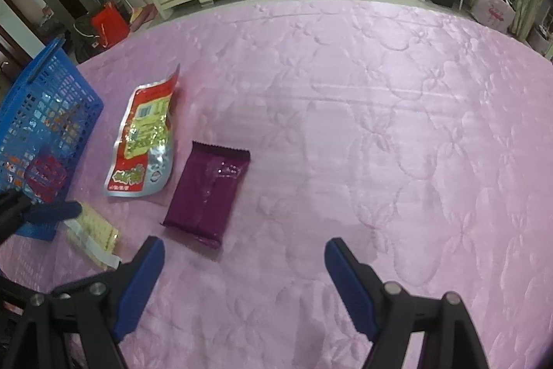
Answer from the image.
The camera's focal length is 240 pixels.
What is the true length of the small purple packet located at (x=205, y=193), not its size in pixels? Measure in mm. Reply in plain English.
The object referred to as the small purple packet located at (x=205, y=193) is roughly 70 millimeters long.
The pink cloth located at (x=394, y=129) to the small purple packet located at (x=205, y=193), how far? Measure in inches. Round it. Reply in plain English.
The distance separating the pink cloth located at (x=394, y=129) and the small purple packet located at (x=205, y=193) is roughly 6 inches.
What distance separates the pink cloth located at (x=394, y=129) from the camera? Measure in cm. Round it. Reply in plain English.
The distance between the lens and the pink cloth located at (x=394, y=129) is 15 centimeters.
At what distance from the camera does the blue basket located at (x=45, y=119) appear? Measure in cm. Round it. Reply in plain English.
The z-distance from the camera to the blue basket located at (x=45, y=119) is 19 centimeters.
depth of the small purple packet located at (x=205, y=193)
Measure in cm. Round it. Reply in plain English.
The camera sees the small purple packet located at (x=205, y=193) at a depth of 17 centimeters.
